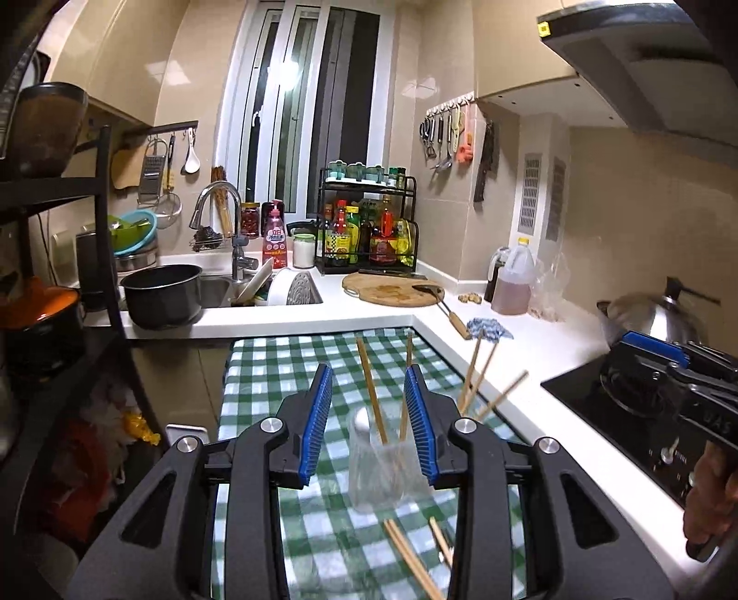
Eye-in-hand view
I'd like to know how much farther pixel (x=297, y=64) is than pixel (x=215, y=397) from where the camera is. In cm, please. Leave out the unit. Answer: 27.6
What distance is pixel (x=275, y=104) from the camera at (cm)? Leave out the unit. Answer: 102.3
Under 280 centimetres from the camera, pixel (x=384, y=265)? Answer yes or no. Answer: yes
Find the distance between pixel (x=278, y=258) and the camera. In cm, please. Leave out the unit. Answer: 110.3
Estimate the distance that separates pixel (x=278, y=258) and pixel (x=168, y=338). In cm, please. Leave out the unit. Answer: 60.3
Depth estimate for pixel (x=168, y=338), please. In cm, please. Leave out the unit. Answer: 57.9
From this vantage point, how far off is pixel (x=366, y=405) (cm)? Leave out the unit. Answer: 48.9
